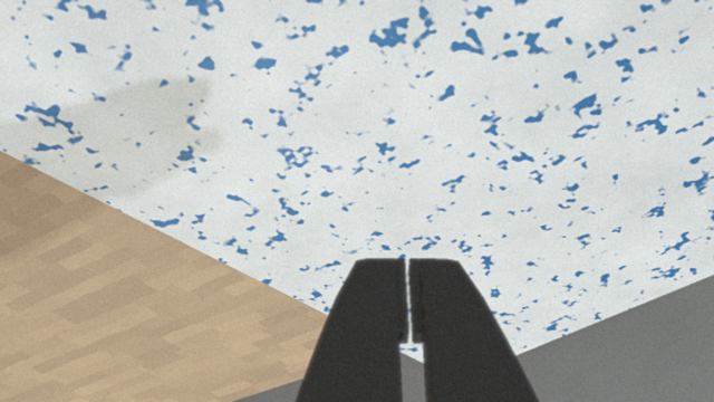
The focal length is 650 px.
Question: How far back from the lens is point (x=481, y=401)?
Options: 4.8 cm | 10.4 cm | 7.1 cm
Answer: 10.4 cm

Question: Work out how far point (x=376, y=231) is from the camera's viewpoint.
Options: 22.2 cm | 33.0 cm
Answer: 33.0 cm

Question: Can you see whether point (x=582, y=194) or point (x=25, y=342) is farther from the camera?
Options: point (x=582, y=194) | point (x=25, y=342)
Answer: point (x=25, y=342)

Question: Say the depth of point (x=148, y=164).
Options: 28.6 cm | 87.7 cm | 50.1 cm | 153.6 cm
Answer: 28.6 cm

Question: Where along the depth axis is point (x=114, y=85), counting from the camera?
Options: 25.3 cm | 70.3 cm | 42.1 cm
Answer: 25.3 cm

